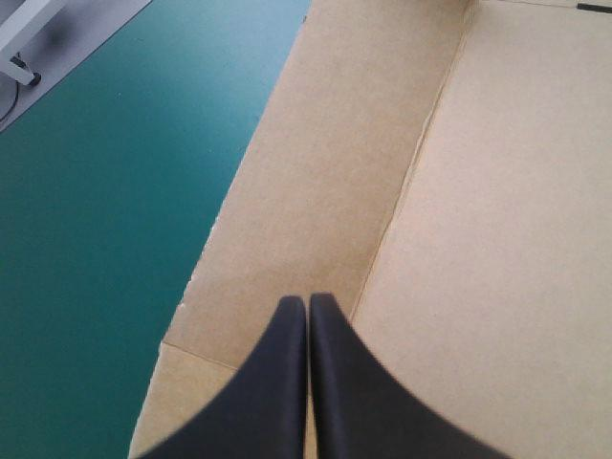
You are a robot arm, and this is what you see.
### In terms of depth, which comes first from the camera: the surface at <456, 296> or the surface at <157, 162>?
That's the surface at <456, 296>.

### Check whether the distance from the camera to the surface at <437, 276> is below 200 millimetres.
No.

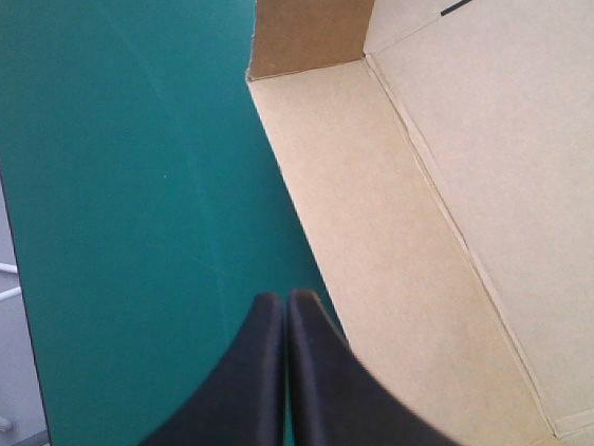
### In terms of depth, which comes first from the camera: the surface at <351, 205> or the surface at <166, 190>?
That's the surface at <351, 205>.

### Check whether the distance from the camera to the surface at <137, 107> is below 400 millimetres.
No.

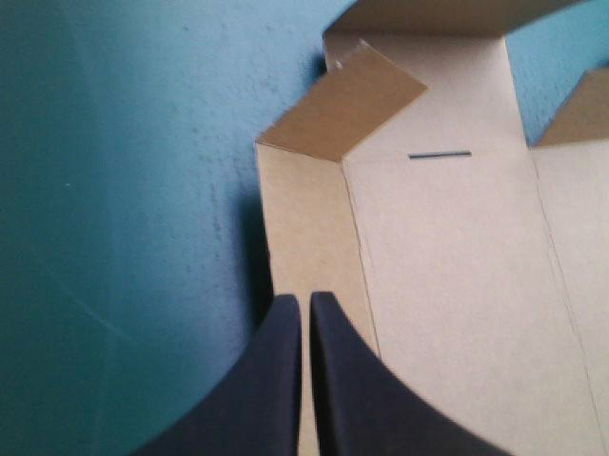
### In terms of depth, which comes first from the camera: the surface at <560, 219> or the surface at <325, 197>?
That's the surface at <325, 197>.

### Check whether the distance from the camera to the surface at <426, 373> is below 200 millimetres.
No.

